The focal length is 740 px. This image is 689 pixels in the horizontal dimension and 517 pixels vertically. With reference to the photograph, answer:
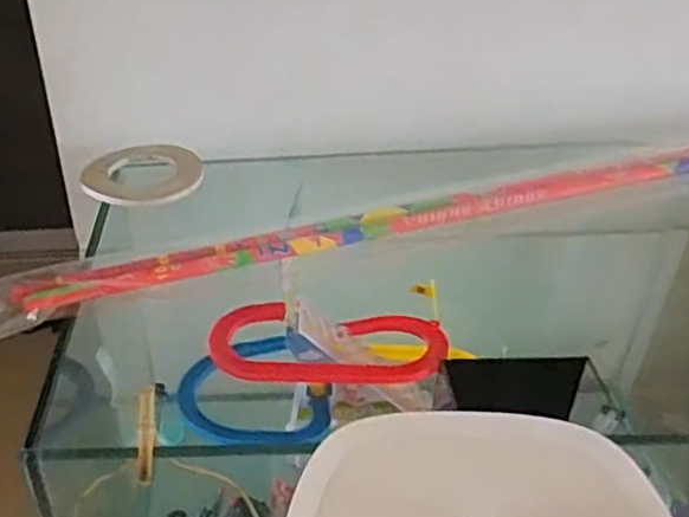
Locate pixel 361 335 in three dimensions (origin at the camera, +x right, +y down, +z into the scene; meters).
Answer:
(0.017, 0.094, 0.884)

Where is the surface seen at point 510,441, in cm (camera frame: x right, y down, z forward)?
(6.7, 7.7, 31.1)

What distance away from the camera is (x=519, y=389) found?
0.814m

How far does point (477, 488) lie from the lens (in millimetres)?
298

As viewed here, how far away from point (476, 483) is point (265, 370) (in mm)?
545

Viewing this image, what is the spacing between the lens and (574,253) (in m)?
1.032

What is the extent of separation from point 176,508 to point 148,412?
41.1cm

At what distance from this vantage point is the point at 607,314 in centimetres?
103.6

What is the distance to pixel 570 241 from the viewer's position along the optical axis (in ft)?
3.380

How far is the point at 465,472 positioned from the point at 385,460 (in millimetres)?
32

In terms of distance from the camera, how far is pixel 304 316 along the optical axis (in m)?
0.823

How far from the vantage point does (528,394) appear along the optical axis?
2.687 ft

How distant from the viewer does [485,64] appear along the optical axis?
113.0 cm

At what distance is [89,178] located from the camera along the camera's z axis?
802 millimetres

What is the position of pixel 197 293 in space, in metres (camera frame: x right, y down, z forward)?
(-0.205, 0.050, 1.000)

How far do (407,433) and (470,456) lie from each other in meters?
0.027
